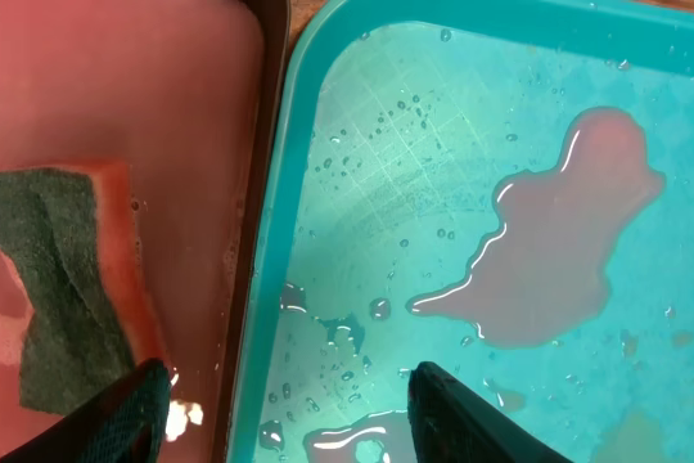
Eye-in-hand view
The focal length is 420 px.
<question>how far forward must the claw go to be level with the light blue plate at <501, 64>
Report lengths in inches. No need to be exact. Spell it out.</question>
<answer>Four inches.</answer>
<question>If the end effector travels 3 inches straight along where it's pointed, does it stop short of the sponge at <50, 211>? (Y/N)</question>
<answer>N.</answer>
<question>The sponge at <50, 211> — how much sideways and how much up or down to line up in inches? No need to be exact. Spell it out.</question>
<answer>Three inches to the left, then one inch up.</answer>
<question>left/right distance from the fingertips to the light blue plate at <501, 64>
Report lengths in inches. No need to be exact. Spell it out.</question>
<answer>Three inches to the right.</answer>
